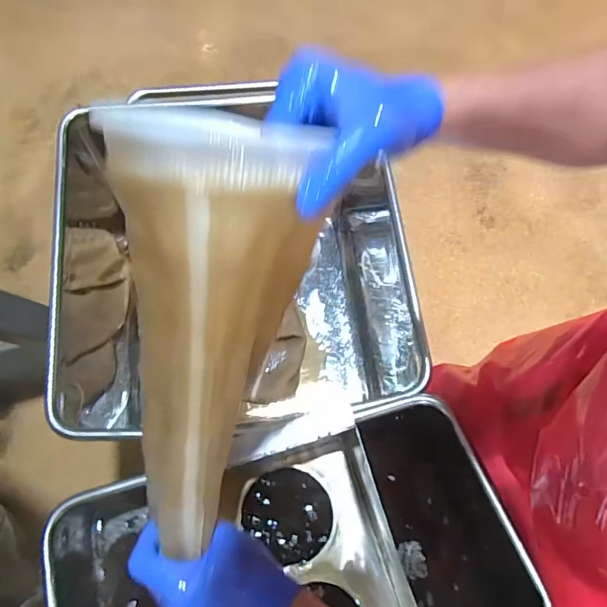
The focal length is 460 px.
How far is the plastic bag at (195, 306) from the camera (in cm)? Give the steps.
Opposite edges: (193, 109), (193, 559)
Real span ≈ 33.6 cm
Apparent span = 559 - 109 = 450 px
Distance = focal length × real span / apparent span = 460 × 33.6 / 450 = 34.3 cm
